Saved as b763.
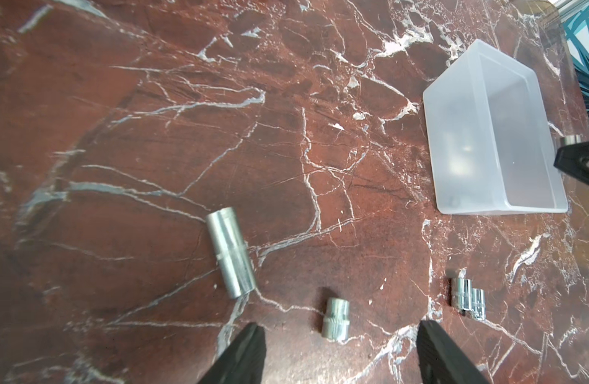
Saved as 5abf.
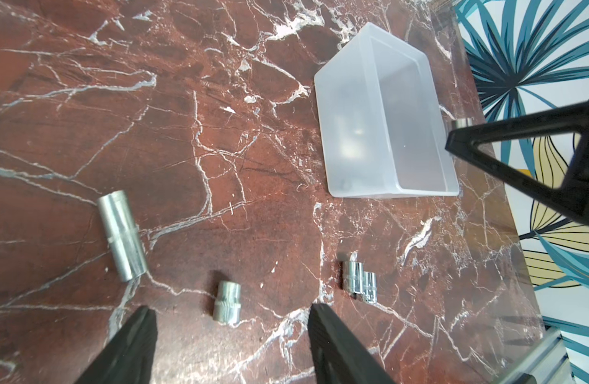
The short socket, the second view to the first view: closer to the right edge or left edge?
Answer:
Right edge.
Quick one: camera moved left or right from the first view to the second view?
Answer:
Right.
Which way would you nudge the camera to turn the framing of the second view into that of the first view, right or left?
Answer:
Left.
